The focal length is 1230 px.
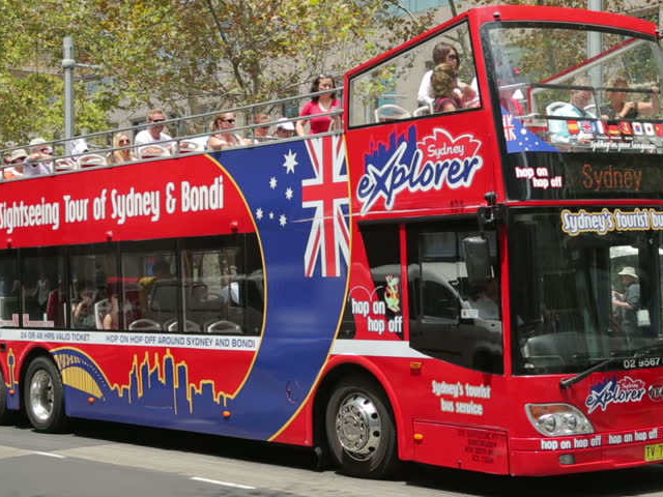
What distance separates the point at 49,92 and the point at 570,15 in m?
30.2

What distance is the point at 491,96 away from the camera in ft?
31.6

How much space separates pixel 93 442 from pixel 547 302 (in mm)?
7329

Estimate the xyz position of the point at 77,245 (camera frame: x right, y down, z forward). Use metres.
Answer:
(-3.12, -0.03, 15.19)

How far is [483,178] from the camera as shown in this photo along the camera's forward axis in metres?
9.67

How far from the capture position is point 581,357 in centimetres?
940

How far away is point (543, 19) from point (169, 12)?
16.2 meters

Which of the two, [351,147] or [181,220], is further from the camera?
[181,220]

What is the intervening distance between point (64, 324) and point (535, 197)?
7.78m

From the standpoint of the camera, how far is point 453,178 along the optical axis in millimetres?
9983

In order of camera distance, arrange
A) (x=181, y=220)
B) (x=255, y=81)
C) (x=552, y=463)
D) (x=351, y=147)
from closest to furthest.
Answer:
(x=552, y=463) → (x=351, y=147) → (x=181, y=220) → (x=255, y=81)

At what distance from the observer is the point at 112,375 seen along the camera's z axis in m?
14.5

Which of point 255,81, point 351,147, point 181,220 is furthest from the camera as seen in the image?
point 255,81

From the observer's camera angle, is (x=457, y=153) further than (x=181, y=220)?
No

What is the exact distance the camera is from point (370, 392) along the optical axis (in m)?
10.8

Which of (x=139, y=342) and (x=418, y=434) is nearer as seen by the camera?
(x=418, y=434)

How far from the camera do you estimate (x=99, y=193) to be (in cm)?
1484

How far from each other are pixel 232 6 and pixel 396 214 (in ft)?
49.9

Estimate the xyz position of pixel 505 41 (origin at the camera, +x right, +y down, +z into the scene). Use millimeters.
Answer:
(1390, -1656, 9843)

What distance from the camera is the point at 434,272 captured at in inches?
404

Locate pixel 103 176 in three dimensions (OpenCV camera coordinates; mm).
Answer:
(-2737, -863, 14819)

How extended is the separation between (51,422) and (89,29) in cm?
1643

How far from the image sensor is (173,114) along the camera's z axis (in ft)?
110
